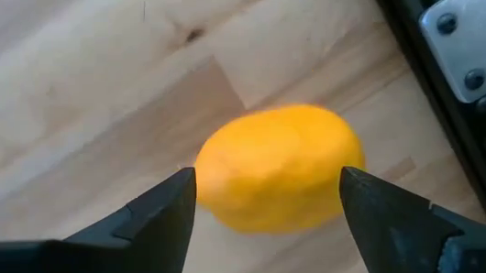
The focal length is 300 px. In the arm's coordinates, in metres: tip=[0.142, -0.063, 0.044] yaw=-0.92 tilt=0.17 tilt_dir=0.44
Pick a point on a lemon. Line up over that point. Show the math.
Lemon: pixel (279, 167)
Where the gripper would land: (267, 162)
Error right in the image ≈ 0.005 m
Error up in the image ≈ -0.002 m
Image right, in the arm's axes = (cos(yaw), sin(yaw)) = (cos(-0.92), sin(-0.92)) = (0.606, -0.796)
Image up, in the arm's axes = (-sin(yaw), cos(yaw)) = (0.796, 0.606)
Move = error right × image right + error up × image up = 0.005 × (0.606, -0.796) + (-0.002) × (0.796, 0.606) = (0.001, -0.005) m
Goal = tip + move = (0.142, -0.063) + (0.001, -0.005) = (0.143, -0.068) m
Length of the move = √(0.001² + (-0.005)²) = 0.005 m
Lined up before the move (within 0.02 m)? 0.005 < 0.02, so yes
